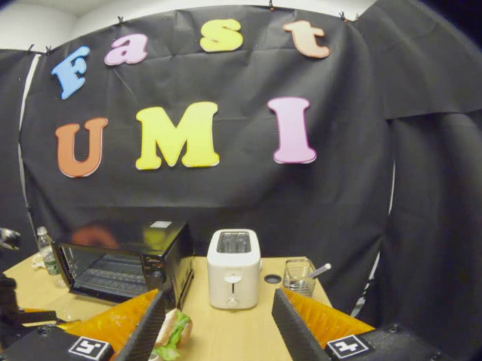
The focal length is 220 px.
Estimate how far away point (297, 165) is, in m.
0.767
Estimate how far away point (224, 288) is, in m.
0.518
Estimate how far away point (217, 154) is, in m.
0.820
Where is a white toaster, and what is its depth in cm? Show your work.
Position in the image: (233, 251)
Edges: (208, 269), (260, 269)
Apparent size = 260 - 208 = 52 px
Actual size: about 12.7 cm
Distance from the camera = focal length * actual size / apparent size = 220 * 12.7 / 52 = 53.7 cm
